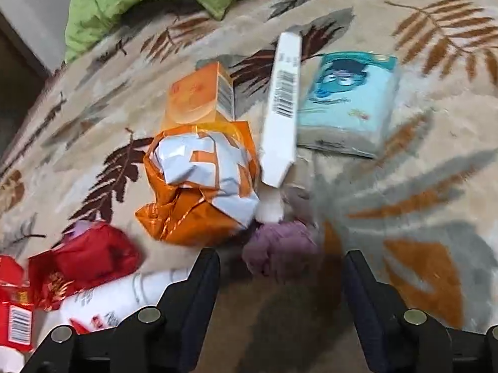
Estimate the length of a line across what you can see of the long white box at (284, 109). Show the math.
Real size ≈ 1.4 cm
Edges: (266, 108), (297, 110)
Size in pixels = √((297 − 266)² + (110 − 108)²) = 31 px
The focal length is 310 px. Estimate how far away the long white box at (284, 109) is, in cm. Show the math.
Distance = focal length × real size ÷ size in pixels = 310 × 1.4 ÷ 31 = 14.0 cm
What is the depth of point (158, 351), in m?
0.067
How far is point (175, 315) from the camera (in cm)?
7.9
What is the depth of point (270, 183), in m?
0.117
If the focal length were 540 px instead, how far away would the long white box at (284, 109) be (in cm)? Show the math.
Distance = focal length × real size ÷ size in pixels = 540 × 1.4 ÷ 31 = 24.4 cm
